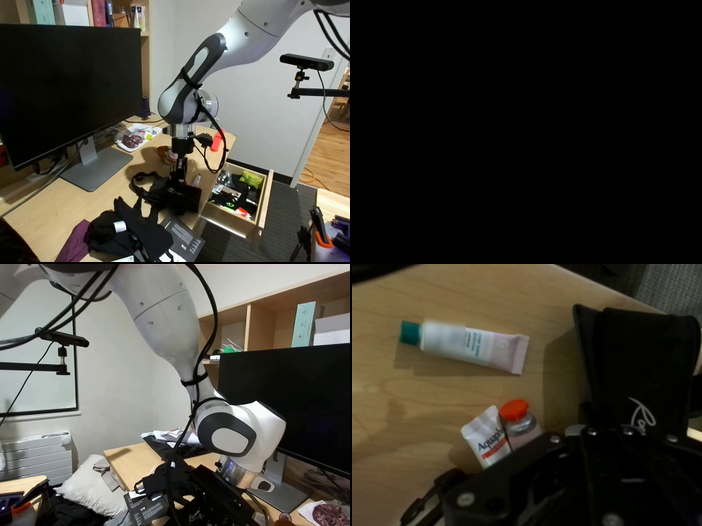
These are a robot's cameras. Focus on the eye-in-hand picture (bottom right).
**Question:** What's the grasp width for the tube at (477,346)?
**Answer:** 1.8 cm

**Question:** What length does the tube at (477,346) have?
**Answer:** 6.7 cm

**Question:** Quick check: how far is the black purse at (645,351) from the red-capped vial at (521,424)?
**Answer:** 8.8 cm

